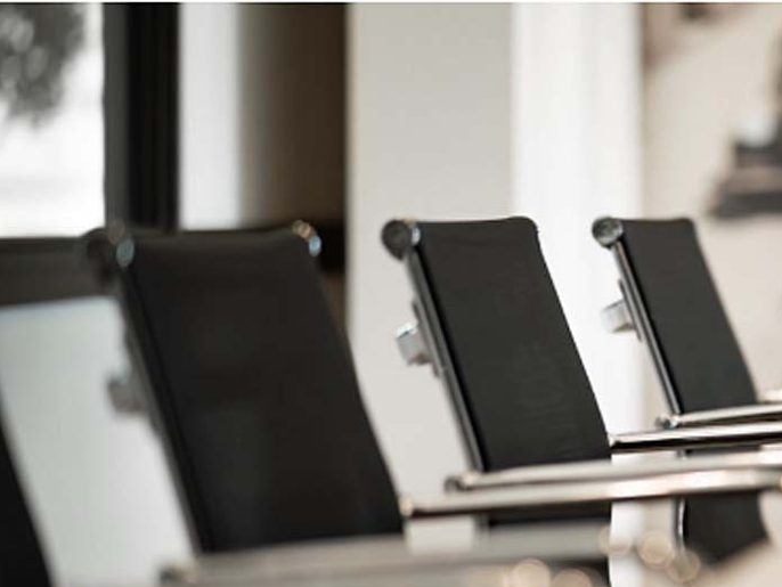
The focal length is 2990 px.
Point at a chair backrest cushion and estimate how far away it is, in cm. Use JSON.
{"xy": [254, 390], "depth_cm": 357.8}
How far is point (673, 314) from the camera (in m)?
5.08
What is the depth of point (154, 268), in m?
3.46
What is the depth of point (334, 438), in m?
3.71
